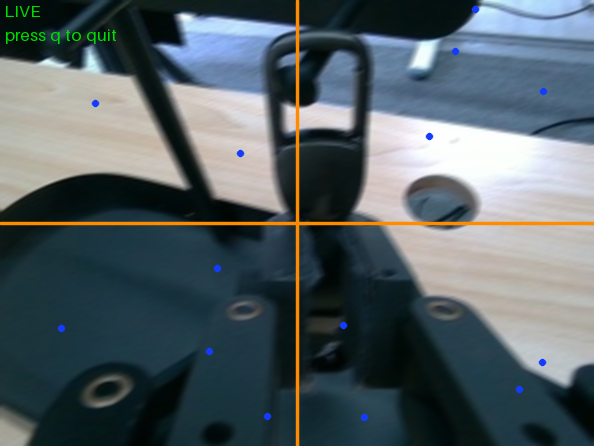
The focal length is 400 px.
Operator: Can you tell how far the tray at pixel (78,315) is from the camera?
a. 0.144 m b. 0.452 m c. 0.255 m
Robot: c. 0.255 m
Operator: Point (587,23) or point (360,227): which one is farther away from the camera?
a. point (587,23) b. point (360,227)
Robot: a. point (587,23)
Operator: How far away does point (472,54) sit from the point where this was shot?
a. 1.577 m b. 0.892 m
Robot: a. 1.577 m
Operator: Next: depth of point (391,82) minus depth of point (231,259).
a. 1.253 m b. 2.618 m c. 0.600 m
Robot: a. 1.253 m
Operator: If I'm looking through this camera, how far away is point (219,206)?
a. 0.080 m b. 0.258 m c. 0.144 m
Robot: b. 0.258 m
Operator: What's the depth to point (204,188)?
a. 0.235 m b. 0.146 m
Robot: a. 0.235 m
